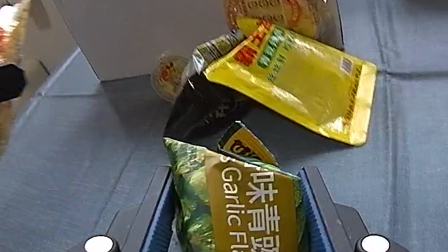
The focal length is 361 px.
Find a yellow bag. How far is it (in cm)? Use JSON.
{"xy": [299, 83], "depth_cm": 26.6}
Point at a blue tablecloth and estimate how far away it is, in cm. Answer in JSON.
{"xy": [444, 148], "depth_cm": 21.4}
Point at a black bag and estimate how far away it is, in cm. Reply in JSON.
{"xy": [205, 102], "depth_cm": 26.5}
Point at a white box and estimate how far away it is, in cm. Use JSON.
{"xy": [194, 7], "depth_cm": 32.9}
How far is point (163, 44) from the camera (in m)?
0.364
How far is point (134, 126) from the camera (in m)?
0.335
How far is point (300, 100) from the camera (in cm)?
26.0
